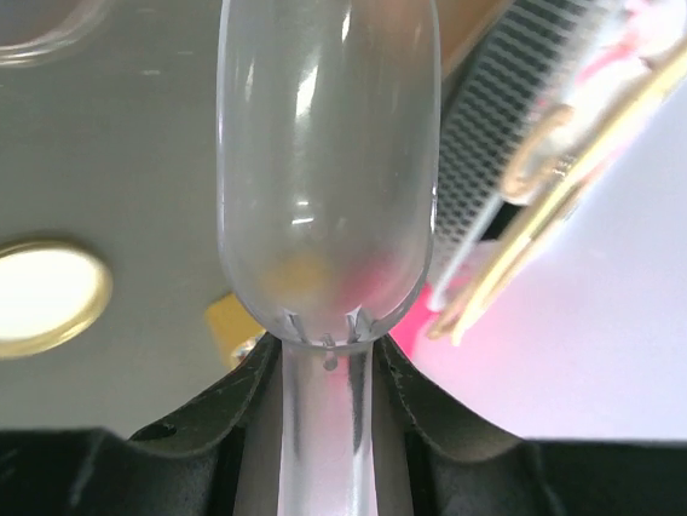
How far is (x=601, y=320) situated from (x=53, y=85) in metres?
0.618

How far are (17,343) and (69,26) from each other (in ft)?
0.638

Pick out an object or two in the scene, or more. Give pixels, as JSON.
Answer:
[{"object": "clear spoon", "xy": [328, 160]}]

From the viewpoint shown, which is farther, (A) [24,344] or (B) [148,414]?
(B) [148,414]

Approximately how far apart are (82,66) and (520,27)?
0.319 m

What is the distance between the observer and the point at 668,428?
55.4 centimetres

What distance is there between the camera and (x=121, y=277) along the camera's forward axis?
32.3 centimetres

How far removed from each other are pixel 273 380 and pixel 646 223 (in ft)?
1.906

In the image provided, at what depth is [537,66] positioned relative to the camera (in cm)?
36.5

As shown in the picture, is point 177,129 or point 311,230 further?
point 177,129

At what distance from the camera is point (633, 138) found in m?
0.547

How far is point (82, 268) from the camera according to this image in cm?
28.9

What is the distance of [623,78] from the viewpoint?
402 mm

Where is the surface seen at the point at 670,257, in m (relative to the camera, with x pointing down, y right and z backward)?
(-0.001, 0.372, -0.535)

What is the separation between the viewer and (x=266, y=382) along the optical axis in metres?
0.098

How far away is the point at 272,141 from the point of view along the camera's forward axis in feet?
0.455

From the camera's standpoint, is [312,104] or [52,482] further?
[312,104]

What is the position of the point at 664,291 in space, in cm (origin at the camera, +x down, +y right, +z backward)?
(3.8, 37.2, -54.3)
